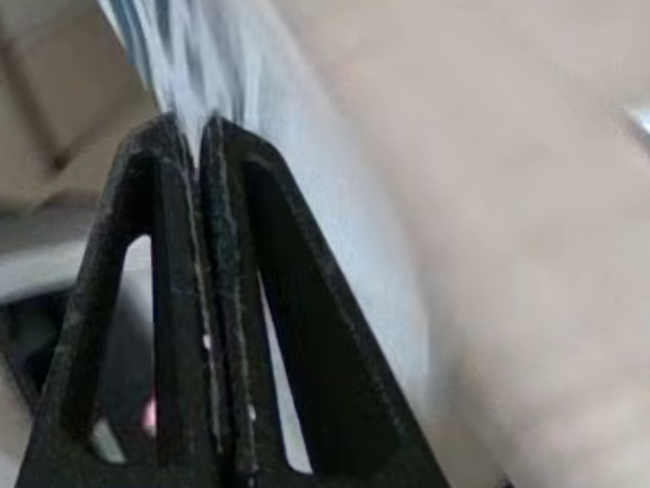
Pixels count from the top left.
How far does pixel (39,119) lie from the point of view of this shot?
approx. 1239 millimetres

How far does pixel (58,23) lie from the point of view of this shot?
approx. 1284 millimetres

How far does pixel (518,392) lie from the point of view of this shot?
approx. 352 millimetres

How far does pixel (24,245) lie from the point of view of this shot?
approx. 916 millimetres

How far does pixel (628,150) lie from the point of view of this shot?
approx. 367 millimetres

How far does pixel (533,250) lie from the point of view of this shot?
approx. 358 millimetres

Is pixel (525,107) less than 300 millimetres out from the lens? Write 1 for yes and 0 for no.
0

